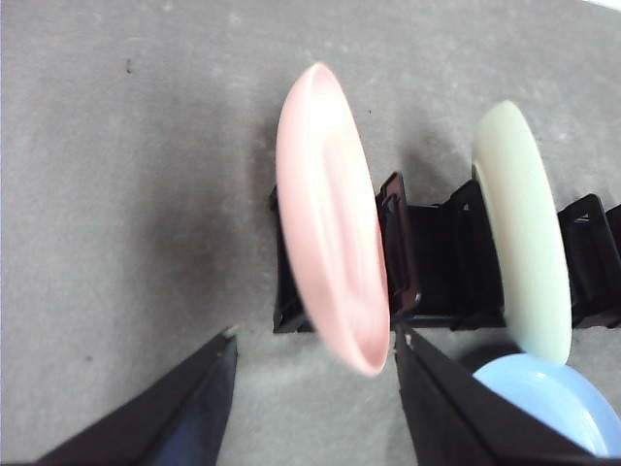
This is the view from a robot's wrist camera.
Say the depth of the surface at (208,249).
Approximately 13.8 in
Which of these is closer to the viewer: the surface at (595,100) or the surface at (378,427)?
The surface at (378,427)
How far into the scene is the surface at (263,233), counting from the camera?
Approximately 14.7 in
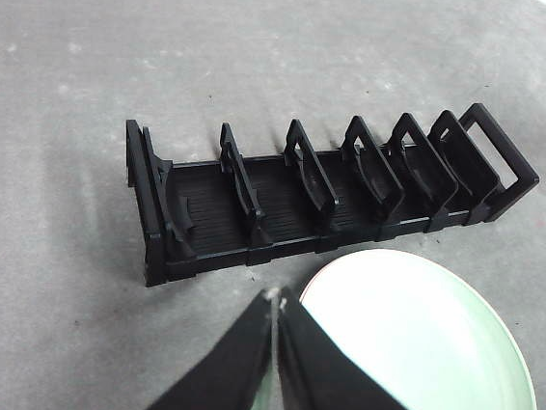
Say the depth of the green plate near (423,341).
Approximately 15.6 in
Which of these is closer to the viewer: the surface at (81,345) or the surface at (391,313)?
The surface at (81,345)
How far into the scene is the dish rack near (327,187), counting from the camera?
Approximately 14.9 in
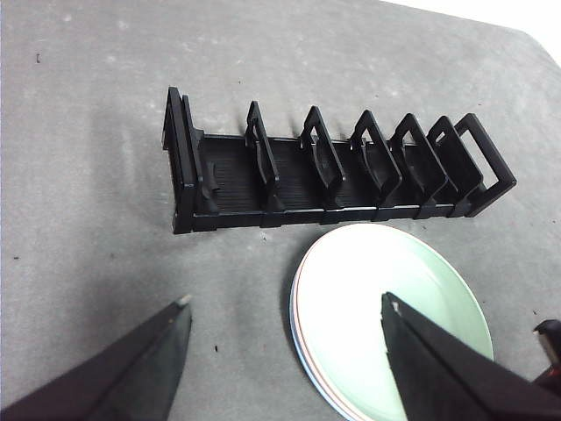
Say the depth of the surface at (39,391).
Approximately 2.9 in
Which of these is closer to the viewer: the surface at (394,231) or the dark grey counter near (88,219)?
The dark grey counter near (88,219)
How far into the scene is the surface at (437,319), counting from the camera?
Approximately 16.7 in
